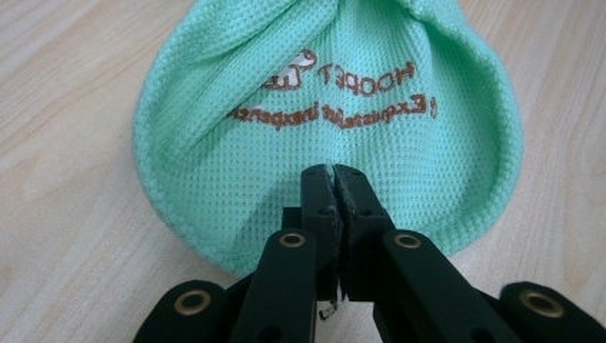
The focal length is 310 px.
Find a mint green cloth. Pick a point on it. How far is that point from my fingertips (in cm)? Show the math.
Where the fingertips would meet: at (331, 189), depth ~ 11.2 cm
Mint green cloth: at (360, 83), depth ~ 10.8 cm
Ahead = object depth - fingertip depth = 10.8 - 11.2 = -0.4 cm
Right of the fingertips ~ 1.0 cm
Down from the fingertips ~ -3.7 cm
Distance = sqrt(ahead**2 + right**2 + down**2) = sqrt((-0.4)**2 + 1.0**2 + (-3.7)**2) = 3.9 cm
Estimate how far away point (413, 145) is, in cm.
9.9
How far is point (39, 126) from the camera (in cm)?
11.1
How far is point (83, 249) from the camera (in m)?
0.10
